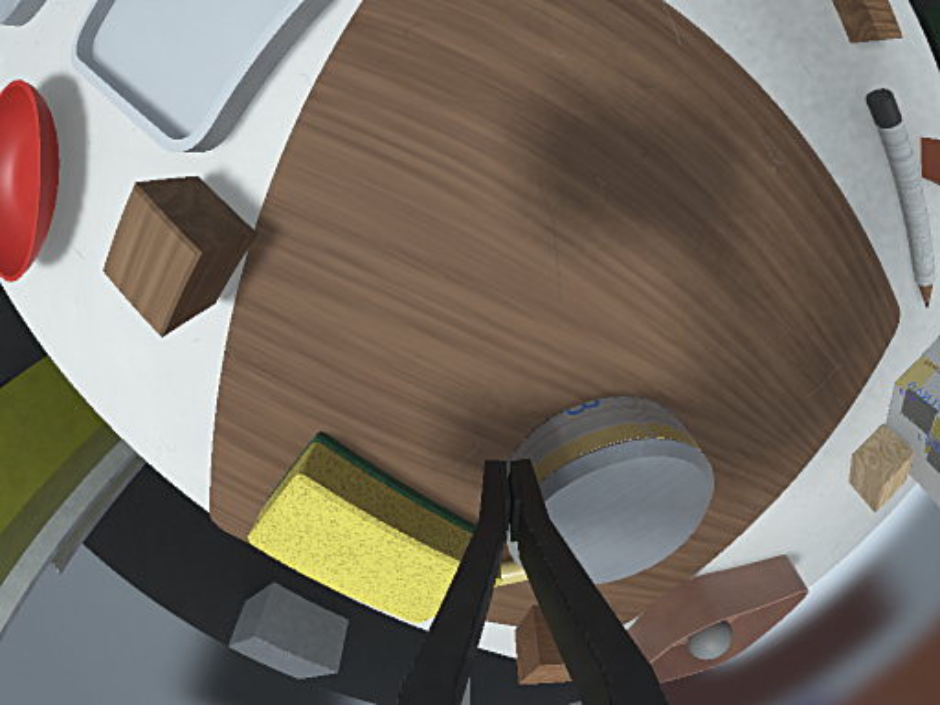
axial distance tip to the ball @ x=711, y=641: 11 mm
sideways and up-down fingertip shift to the surface at x=667, y=223: right: 55 mm; up: 79 mm
closer_to_gripper the block @ x=876, y=465 or the block @ x=538, y=650: the block @ x=538, y=650
the tray @ x=711, y=606 side relative to gripper (left/right): right
Tool tip up/down in camera frame to the block @ x=175, y=250: up
the sponge @ x=362, y=531 up/down offset (gripper frame): down: 32 mm
jaw alignment to the can @ x=617, y=483: right: 37 mm; down: 1 mm
jaw tip to the surface at x=784, y=437 distance: 164 mm
